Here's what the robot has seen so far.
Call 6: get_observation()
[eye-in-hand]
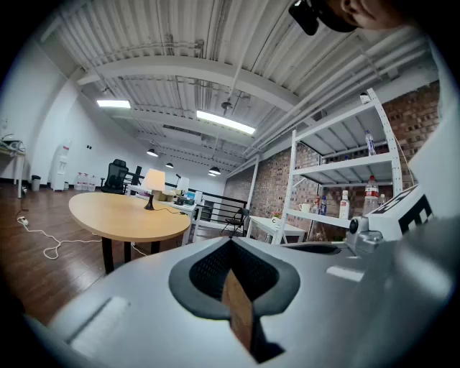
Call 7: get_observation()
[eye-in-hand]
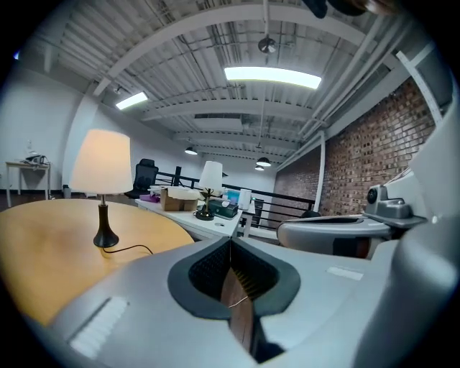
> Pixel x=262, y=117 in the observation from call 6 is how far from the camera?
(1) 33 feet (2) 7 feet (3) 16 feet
(2)
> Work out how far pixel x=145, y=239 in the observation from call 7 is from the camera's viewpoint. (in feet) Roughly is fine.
1 foot
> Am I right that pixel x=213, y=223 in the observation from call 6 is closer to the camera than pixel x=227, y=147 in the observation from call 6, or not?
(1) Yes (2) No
(1)
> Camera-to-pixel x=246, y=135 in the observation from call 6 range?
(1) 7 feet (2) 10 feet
(2)
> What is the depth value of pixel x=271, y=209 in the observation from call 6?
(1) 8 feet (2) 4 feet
(1)
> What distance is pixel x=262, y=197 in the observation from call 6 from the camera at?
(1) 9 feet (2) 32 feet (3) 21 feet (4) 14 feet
(1)
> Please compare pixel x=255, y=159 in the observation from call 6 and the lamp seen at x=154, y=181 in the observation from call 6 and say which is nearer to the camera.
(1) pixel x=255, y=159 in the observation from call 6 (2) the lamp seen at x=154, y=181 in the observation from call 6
(2)
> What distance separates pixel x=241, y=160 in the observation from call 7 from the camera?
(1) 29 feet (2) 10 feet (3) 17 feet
(3)
